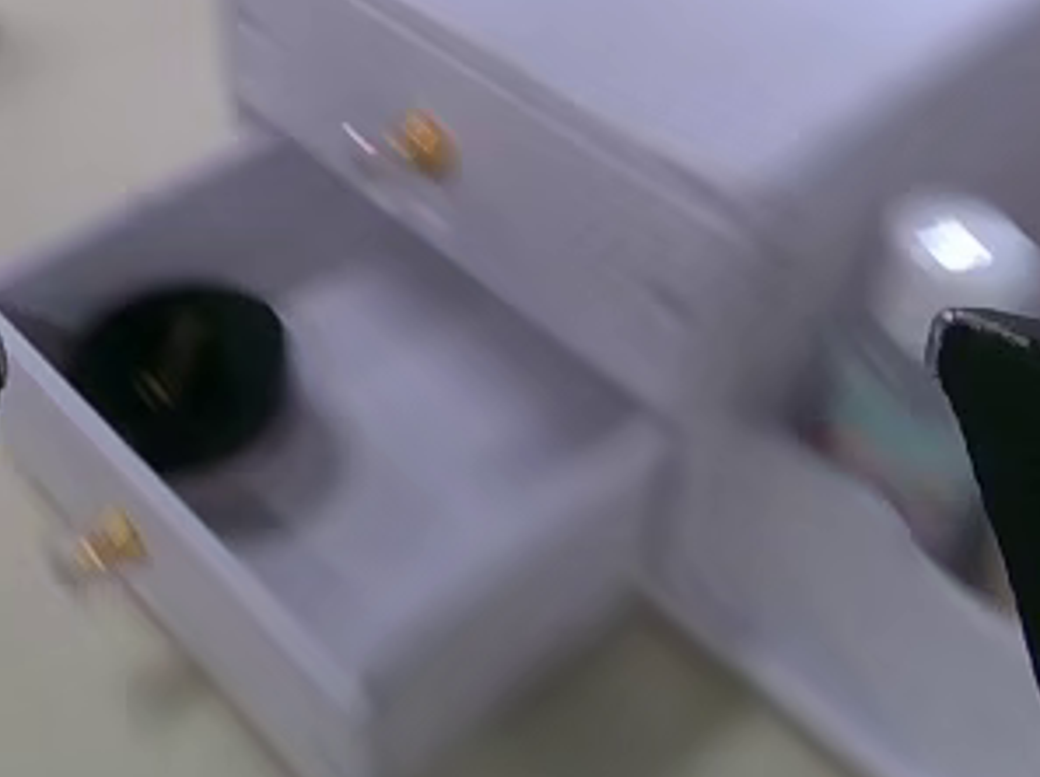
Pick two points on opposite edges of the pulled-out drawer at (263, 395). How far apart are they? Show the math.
True size: about 14.7 cm
Edge pixels: (92, 228), (544, 668)
Size in the image = sqrt((544 - 92)^2 + (668 - 228)^2) = 631 px
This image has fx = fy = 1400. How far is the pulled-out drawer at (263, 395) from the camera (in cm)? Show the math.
Distance = focal length * true size / size in the image = 1400 * 14.7 / 631 = 32.6 cm
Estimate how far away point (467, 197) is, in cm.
30.5
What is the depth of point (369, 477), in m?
0.346
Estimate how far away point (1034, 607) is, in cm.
9.0
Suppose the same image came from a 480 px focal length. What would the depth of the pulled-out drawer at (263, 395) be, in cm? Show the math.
Distance = focal length * true size / size in the image = 480 * 14.7 / 631 = 11.2 cm
